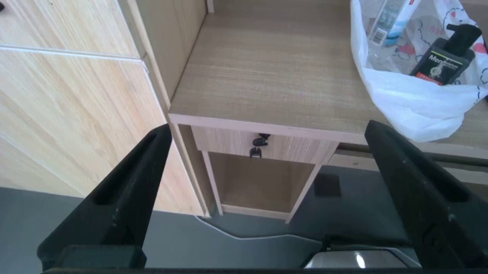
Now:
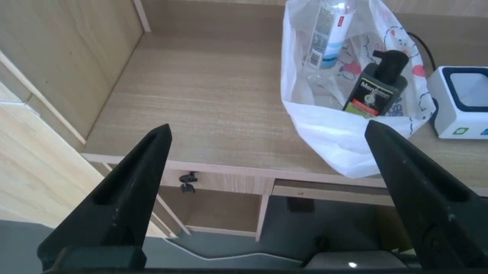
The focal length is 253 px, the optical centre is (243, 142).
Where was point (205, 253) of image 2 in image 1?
[237, 232]
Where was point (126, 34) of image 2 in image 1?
[197, 12]
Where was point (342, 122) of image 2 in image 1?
[416, 88]
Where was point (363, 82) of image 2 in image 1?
[431, 55]
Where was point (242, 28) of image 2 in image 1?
[298, 12]
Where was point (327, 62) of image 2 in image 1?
[390, 40]
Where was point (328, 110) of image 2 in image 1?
[403, 76]
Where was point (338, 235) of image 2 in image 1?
[365, 221]
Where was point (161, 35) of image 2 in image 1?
[223, 16]
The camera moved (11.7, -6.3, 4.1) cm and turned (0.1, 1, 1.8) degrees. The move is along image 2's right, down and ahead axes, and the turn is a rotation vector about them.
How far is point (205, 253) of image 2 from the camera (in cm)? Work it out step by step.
In image 1: (237, 232)
Lens distortion: small
Corrected for the turn = (237, 232) rotated by (-0.1, -1, -1.8) degrees = (235, 233)
Disparity in x = 235 - 205 = 30 px
Pixels from centre = 235 - 243 = -8 px
Depth = (focal length * move right - pixels from centre * move ahead) / disparity = (253 * 11.7 - (-8) * 4.1) / 30 = (2960.1 - (-32.8)) / 30 = 2992.9 / 30 = 99.8 cm
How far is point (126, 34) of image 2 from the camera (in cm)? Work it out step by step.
In image 1: (197, 12)
Lens distortion: small
Corrected for the turn = (197, 12) rotated by (-0.1, -1, -1.8) degrees = (188, 14)
Disparity in x = 188 - 126 = 62 px
Pixels from centre = 188 - 243 = -55 px
Depth = (focal length * move right - pixels from centre * move ahead) / disparity = (253 * 11.7 - (-55) * 4.1) / 62 = (2960.1 - (-225.5)) / 62 = 3185.6 / 62 = 51.4 cm
